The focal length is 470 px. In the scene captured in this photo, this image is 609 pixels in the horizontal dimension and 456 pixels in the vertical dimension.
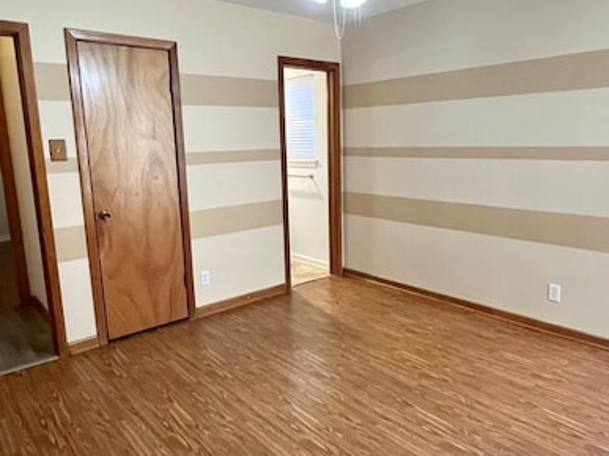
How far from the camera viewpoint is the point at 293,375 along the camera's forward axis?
9.40ft

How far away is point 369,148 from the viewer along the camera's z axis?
172 inches

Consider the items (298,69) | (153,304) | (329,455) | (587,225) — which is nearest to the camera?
(329,455)

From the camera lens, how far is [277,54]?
3992mm

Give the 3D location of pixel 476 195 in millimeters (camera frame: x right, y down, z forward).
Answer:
(1335, -253, 3595)

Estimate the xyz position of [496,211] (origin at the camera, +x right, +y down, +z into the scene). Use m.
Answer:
(1.45, -0.13, 3.49)

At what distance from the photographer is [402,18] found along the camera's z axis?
389 cm

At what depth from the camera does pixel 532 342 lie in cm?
319

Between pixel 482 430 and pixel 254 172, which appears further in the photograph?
pixel 254 172

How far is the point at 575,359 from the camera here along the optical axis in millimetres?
2932

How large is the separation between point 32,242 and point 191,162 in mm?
1472

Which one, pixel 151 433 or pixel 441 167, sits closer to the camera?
pixel 151 433

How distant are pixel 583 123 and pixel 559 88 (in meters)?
0.28

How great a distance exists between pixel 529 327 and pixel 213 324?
238 cm

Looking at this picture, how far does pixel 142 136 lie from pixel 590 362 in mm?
3327

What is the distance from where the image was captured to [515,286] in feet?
11.4

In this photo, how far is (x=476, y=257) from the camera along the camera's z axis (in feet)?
12.1

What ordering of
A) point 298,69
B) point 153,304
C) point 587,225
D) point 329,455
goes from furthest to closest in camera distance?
point 298,69, point 153,304, point 587,225, point 329,455

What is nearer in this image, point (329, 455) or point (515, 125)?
point (329, 455)

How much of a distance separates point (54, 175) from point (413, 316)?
2.75m

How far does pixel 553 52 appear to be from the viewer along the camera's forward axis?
3.03m

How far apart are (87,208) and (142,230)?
418 millimetres

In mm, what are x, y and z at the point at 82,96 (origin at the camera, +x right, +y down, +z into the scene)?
(-1438, -856, 3056)
